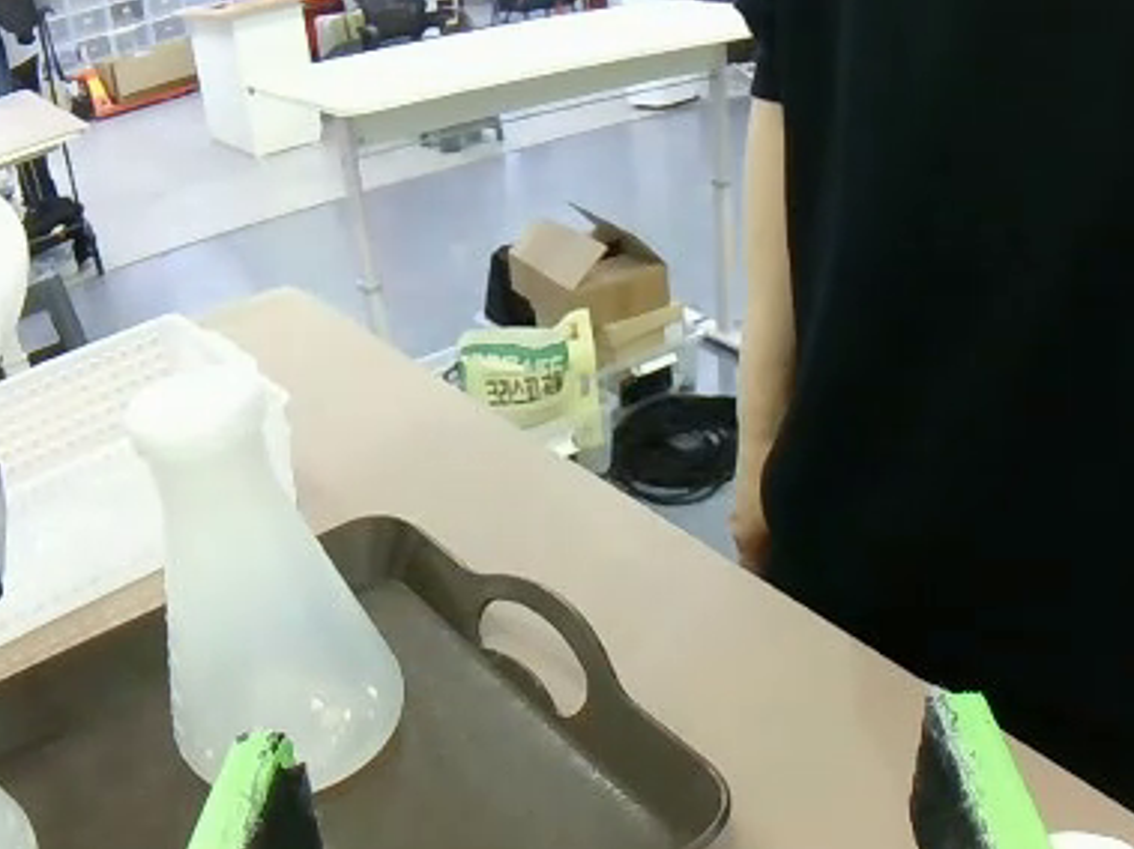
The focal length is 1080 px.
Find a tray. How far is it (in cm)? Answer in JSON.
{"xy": [510, 820], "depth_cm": 41.8}
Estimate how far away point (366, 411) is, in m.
0.739
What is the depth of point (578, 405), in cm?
215.2
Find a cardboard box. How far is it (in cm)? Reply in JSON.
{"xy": [602, 270], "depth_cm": 226.8}
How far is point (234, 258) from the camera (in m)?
3.880
